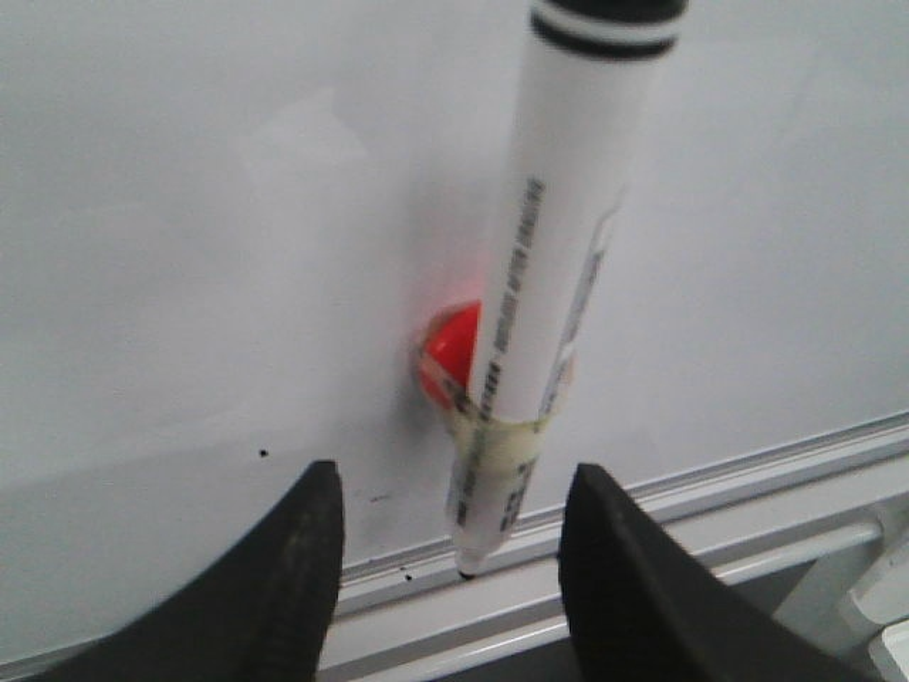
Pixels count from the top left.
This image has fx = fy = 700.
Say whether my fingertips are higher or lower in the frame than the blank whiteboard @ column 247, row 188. In the frame, the fingertips appear lower than the blank whiteboard @ column 247, row 188.
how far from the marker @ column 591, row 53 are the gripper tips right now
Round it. 3 inches.
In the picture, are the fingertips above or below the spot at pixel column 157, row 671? In the picture, the fingertips are above the spot at pixel column 157, row 671.
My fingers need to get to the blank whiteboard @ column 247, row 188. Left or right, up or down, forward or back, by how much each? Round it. 1 inch to the left, 2 inches up and 0 inches back to get there.
